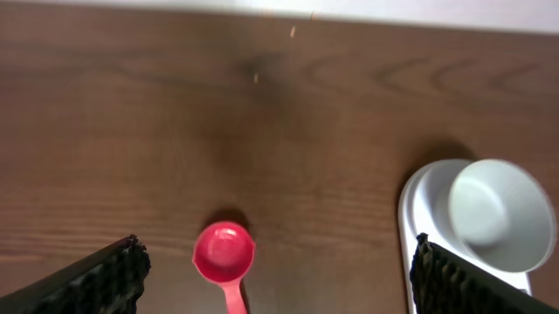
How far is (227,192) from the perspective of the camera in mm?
351

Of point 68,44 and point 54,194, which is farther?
point 68,44

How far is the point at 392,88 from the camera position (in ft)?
1.39

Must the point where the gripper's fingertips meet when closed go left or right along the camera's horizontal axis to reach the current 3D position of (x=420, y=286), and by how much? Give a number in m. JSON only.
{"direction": "right", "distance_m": 0.048}

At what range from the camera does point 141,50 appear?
391 millimetres

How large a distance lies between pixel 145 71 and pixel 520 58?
0.59 m

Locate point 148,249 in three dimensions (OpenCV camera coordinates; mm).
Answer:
(-152, 105, 322)

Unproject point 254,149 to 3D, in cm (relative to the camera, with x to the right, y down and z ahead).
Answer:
(-3.5, -1.0, 37.0)

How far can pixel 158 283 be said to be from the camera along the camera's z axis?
313 millimetres

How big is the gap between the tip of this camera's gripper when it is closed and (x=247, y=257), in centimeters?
23.2

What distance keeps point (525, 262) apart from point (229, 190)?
13.02 inches

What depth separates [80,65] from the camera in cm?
37.4

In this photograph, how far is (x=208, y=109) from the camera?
37.8cm

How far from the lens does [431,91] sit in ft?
1.41

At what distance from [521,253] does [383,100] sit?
0.24 meters

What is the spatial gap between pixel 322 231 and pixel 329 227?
1.1 cm

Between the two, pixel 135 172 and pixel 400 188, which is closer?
pixel 135 172

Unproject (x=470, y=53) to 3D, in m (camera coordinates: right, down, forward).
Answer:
(0.310, -0.171, 0.461)

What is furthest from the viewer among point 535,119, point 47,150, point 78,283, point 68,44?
point 535,119

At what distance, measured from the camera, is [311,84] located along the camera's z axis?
1.337ft

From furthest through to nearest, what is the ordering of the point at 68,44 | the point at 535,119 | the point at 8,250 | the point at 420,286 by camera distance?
the point at 535,119, the point at 68,44, the point at 8,250, the point at 420,286

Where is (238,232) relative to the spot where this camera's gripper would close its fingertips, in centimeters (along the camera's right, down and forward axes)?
(-4.8, 5.0, 22.3)

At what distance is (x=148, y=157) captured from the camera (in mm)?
351

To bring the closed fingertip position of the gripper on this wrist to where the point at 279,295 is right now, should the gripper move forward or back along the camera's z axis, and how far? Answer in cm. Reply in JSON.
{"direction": "forward", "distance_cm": 23.0}

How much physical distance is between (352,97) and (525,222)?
256mm

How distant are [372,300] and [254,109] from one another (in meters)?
0.28

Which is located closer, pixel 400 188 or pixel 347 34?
pixel 400 188
